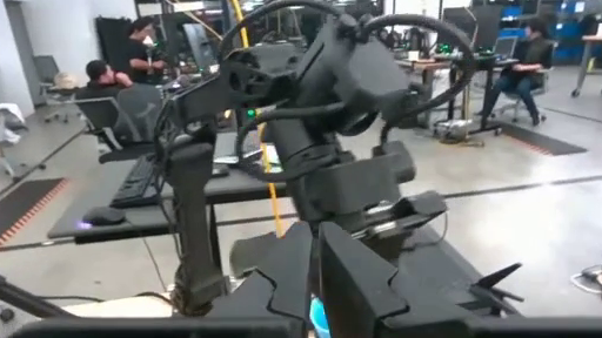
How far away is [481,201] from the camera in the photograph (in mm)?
3156

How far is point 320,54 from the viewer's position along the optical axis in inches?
12.30

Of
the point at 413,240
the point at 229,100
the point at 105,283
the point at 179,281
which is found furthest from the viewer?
the point at 105,283

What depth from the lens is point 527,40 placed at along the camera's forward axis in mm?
4390

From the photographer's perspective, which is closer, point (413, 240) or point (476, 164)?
point (413, 240)

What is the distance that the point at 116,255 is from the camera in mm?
2433

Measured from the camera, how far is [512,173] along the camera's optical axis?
12.056 feet

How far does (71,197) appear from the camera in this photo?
3268mm

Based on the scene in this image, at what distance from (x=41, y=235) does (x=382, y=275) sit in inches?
128.47

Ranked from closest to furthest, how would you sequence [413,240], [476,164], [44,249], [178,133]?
[178,133] → [413,240] → [44,249] → [476,164]

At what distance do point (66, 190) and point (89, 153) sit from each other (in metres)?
1.14

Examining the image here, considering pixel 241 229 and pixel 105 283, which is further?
pixel 241 229

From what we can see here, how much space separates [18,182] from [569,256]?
4.63m

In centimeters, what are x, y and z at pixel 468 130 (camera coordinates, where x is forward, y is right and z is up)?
(476.8, 204.7, 46.8)

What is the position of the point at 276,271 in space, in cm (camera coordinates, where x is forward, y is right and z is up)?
(7.4, -0.5, -2.0)

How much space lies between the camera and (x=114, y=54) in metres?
4.01

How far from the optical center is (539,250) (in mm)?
2498

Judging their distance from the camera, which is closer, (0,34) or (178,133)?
(178,133)

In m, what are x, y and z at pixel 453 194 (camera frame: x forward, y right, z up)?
(3.280, 1.281, -0.214)

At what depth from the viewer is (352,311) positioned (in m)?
0.08

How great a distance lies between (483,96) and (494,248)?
2.88 m

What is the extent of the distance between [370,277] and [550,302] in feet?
8.12

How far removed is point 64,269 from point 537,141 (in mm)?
4847
